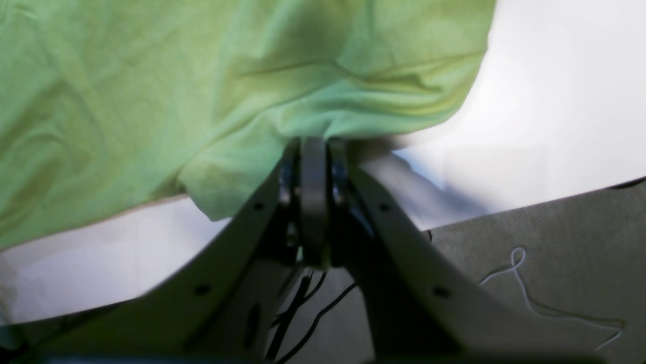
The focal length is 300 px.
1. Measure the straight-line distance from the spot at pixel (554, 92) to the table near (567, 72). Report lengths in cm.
0.9 cm
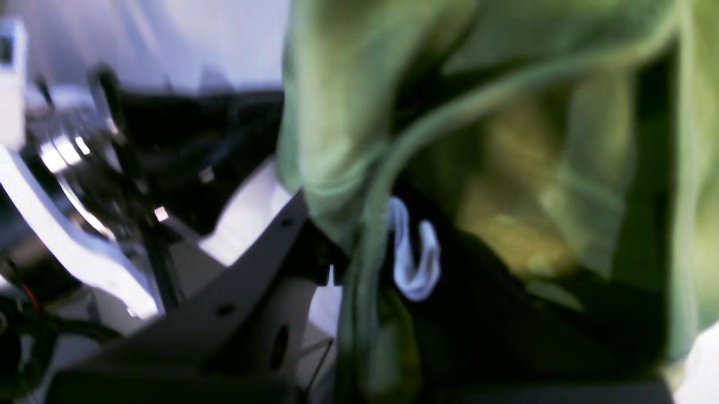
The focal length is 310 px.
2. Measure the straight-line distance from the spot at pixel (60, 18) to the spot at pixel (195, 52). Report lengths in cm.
17.0 cm
